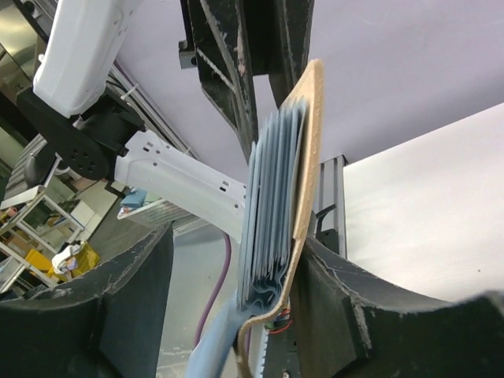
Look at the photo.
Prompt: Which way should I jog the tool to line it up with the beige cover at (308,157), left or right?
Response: With respect to the fingers, the beige cover at (308,157) is located on the right.

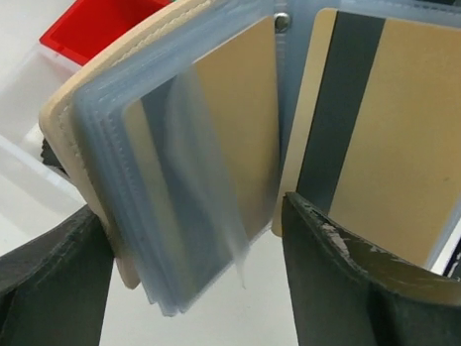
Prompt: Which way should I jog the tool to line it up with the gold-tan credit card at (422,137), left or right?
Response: With respect to the fingers, the gold-tan credit card at (422,137) is located on the right.

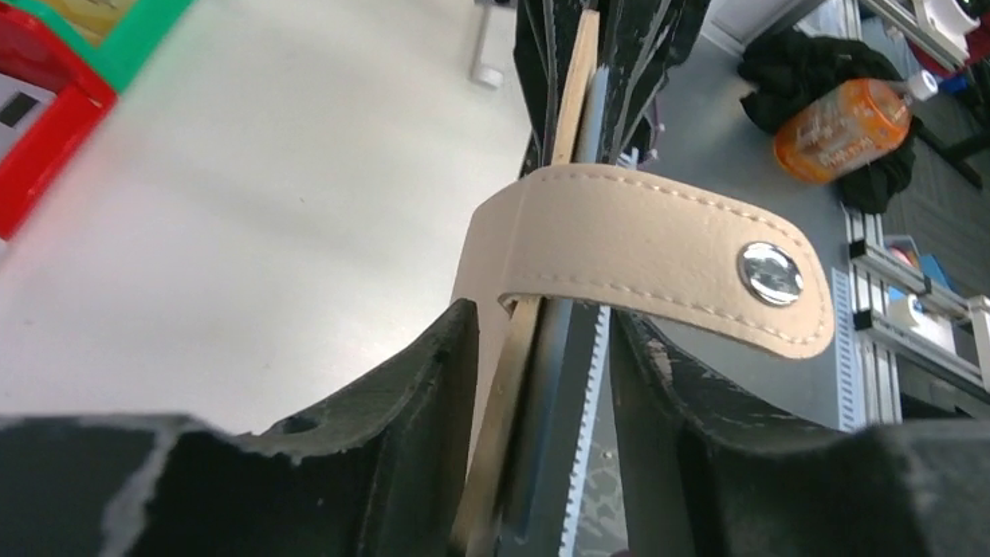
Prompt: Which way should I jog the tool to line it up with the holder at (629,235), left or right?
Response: With respect to the fingers, the holder at (629,235) is located on the right.

